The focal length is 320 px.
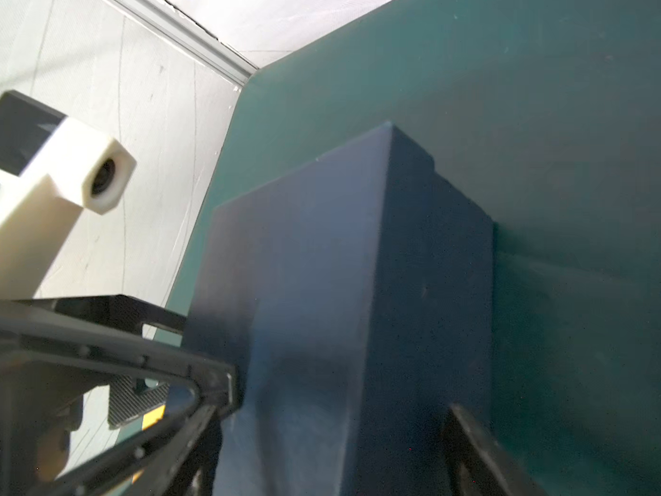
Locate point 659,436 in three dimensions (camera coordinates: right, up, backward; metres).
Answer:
(0.094, -0.050, -0.095)

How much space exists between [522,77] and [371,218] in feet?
0.422

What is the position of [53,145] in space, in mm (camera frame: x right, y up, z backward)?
(-95, 33, -105)

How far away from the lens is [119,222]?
0.442m

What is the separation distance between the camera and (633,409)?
100 mm

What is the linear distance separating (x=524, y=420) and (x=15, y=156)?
0.196 metres

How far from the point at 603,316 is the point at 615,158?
2.20 inches

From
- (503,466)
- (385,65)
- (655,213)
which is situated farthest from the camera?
(385,65)

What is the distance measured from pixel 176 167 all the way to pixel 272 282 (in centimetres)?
43.3

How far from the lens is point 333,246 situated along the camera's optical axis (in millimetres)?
100

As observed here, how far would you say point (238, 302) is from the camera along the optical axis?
0.134 meters

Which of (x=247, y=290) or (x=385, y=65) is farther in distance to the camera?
(x=385, y=65)

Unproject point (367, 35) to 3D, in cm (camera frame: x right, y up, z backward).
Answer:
(3.1, 17.3, -27.9)

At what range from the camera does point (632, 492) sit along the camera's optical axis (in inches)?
3.80

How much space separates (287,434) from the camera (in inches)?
3.55

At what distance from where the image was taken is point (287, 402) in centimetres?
9.4

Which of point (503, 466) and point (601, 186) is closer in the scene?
point (503, 466)

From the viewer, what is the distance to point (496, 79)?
171 millimetres

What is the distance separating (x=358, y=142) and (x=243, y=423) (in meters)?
0.095

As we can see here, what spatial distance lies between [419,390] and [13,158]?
0.147 metres

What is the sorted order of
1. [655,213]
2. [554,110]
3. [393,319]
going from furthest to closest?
[554,110] > [655,213] > [393,319]

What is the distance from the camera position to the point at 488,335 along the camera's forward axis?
12.9 centimetres

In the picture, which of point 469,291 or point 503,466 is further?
point 469,291
